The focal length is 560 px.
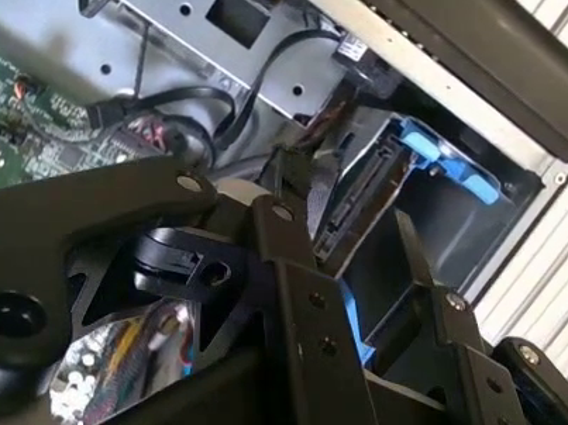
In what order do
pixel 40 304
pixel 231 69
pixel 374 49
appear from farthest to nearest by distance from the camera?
1. pixel 231 69
2. pixel 374 49
3. pixel 40 304

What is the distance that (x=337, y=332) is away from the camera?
0.085 metres

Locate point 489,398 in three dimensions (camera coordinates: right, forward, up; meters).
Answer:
(0.033, 0.085, -0.030)

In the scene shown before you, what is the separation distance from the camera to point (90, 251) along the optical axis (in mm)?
87

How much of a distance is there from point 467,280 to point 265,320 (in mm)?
166

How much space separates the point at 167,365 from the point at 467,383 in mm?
268

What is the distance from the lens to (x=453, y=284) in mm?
243

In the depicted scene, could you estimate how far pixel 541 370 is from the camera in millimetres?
107

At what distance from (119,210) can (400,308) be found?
0.065 meters

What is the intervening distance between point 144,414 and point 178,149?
0.292m

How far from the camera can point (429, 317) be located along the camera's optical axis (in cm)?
11.2

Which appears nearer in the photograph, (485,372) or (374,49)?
(485,372)

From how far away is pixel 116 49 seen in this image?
13.30 inches

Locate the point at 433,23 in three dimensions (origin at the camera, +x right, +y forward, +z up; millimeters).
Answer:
(53, 195, 67)

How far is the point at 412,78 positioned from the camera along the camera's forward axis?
0.201 metres

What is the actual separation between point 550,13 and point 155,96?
266mm

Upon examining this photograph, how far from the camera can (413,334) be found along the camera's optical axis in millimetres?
115

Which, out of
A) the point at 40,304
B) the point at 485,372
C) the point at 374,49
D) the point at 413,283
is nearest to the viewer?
the point at 40,304

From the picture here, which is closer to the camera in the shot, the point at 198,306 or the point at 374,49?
the point at 198,306

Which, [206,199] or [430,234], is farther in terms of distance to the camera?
[430,234]

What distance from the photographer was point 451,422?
0.085 m

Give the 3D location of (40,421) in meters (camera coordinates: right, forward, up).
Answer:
(-0.029, 0.067, -0.025)

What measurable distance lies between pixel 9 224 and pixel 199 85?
280 mm
